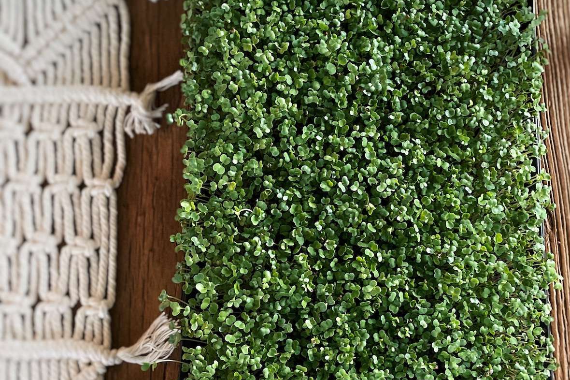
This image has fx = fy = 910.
To fit around the macrame tassel located at 150,343, the fingers should spread 2.5 centimeters.
Going straight from the 1020 growing tray located at 365,241 to the macrame tassel located at 150,343 covers 17.4 centimeters.
